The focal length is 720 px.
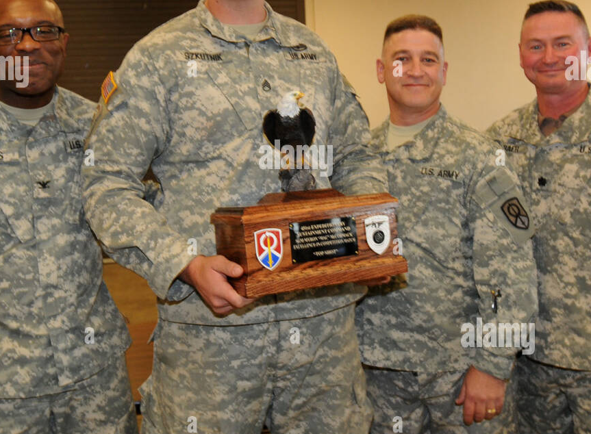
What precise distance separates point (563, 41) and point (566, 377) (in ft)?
3.32

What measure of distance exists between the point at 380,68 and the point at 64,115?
1015 millimetres

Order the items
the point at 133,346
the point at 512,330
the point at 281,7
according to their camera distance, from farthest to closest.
1. the point at 281,7
2. the point at 133,346
3. the point at 512,330

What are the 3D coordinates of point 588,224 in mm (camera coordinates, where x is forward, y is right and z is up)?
(2113, 863, -23)

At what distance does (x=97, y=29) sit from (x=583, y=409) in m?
7.00

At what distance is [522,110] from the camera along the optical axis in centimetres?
237

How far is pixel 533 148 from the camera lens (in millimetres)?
2243

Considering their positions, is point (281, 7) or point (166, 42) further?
point (281, 7)

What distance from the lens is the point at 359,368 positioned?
1794 mm

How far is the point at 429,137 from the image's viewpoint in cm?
217

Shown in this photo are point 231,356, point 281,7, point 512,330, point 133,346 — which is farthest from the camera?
point 281,7

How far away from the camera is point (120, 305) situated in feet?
20.6

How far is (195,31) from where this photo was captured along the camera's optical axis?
1.69 metres

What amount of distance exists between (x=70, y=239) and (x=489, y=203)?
1155 mm

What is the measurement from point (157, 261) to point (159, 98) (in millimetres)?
389

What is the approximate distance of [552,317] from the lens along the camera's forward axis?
2159 millimetres

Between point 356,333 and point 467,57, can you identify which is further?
point 467,57

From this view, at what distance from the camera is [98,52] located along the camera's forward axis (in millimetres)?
7887

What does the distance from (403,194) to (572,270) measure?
547 millimetres

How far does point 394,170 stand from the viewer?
7.20ft

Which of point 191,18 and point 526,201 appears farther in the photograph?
point 526,201

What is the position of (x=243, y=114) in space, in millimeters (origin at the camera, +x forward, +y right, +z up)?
(1662, -121, 239)

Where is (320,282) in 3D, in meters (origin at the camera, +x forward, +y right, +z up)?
(1.49, 0.05, -0.13)
